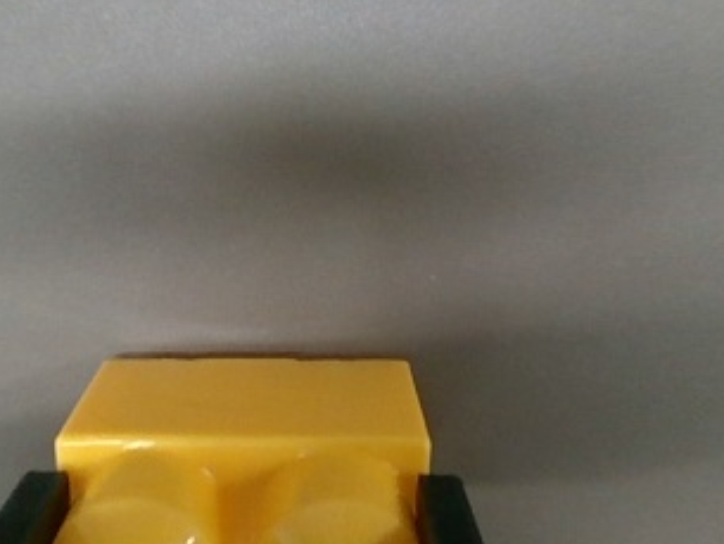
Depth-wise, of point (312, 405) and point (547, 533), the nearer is point (312, 405).
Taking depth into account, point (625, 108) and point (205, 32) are 84 millimetres apart.
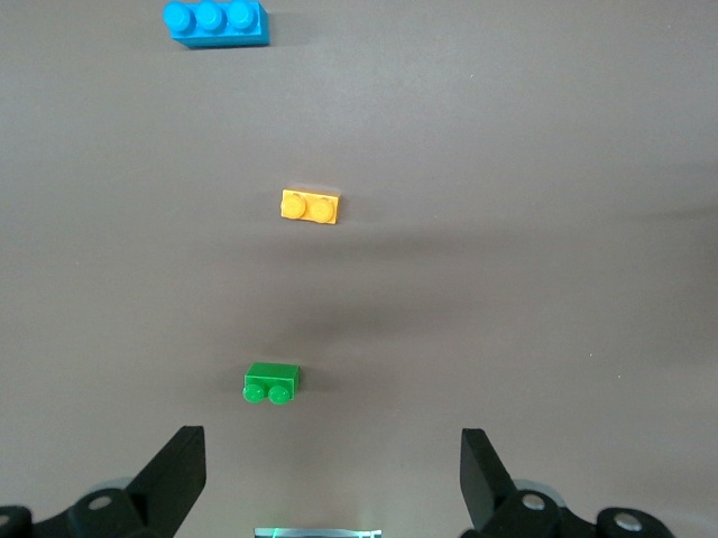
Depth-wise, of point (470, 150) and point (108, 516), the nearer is point (108, 516).
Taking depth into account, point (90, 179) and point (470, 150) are 455 millimetres apart.
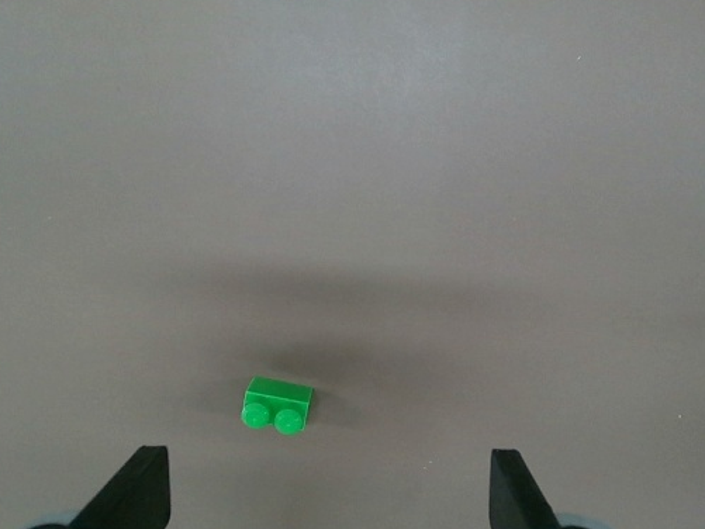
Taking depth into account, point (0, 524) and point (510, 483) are 676 millimetres apart.
